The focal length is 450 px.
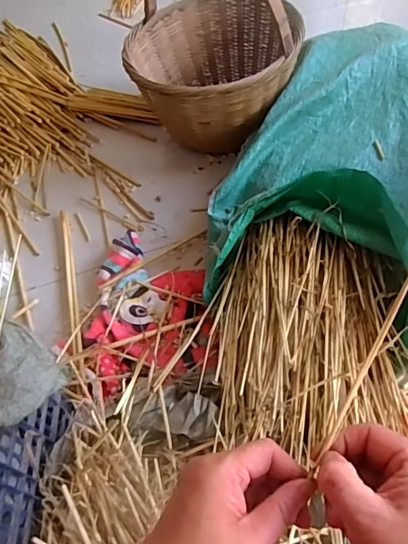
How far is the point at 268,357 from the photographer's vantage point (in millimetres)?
703

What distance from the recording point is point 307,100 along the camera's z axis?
95.5cm

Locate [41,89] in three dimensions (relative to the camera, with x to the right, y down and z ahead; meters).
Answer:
(-0.491, -0.554, 1.384)

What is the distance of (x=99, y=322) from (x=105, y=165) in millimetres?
485

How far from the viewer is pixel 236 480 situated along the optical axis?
275 millimetres

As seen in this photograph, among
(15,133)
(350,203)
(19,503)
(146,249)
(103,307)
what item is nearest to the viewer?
(19,503)

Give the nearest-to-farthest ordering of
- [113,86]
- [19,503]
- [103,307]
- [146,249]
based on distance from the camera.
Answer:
1. [19,503]
2. [103,307]
3. [146,249]
4. [113,86]

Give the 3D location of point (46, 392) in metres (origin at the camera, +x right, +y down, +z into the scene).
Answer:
(-0.198, 0.153, 0.582)

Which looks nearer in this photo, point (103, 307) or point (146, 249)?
point (103, 307)

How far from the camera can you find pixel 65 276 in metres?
1.00

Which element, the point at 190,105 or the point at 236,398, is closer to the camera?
the point at 236,398

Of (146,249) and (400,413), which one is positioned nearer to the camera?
(400,413)

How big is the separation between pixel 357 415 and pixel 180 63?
1016 millimetres

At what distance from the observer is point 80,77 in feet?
4.82

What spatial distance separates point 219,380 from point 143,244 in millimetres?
408

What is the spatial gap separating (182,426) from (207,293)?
238 mm

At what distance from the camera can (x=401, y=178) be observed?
32.87 inches

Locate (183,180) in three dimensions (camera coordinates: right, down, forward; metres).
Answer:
(-0.051, -0.231, 1.129)

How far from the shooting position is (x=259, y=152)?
928 millimetres

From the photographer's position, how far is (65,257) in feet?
3.38

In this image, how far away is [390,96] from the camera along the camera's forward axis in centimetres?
95.2

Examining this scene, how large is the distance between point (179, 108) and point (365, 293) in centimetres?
57.1

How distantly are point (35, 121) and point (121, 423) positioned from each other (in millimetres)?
941
